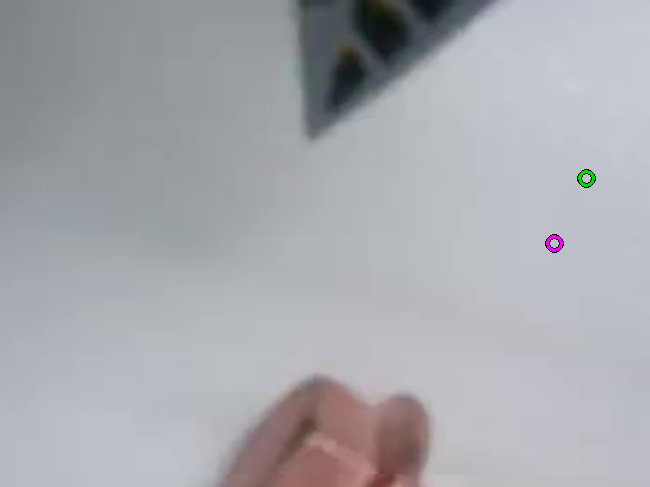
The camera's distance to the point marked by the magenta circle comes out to 16.0 centimetres.
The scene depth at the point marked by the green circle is 16.3 centimetres.
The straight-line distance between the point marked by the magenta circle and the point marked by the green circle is 1.4 centimetres.
